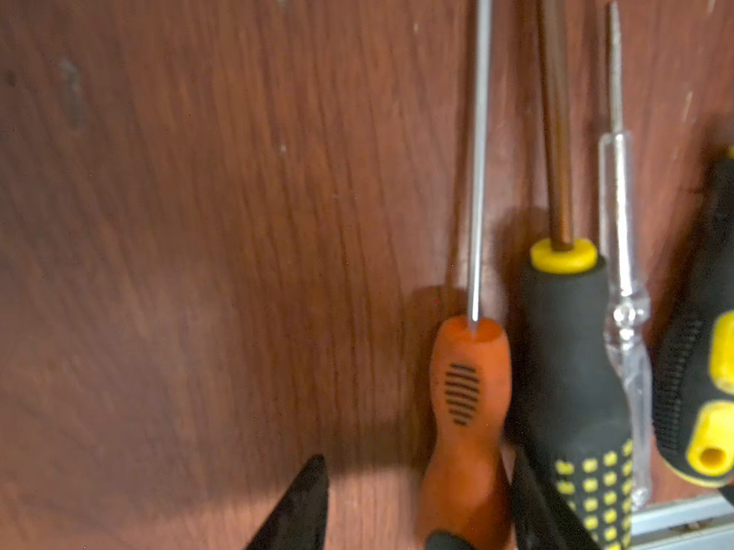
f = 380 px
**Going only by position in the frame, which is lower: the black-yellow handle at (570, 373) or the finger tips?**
the finger tips

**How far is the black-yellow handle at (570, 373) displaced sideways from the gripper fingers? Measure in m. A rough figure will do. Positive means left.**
-0.03

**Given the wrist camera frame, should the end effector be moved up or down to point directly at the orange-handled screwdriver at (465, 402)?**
up

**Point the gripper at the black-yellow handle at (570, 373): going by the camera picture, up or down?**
up

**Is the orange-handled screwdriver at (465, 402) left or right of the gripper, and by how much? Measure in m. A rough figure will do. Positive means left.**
-0.01

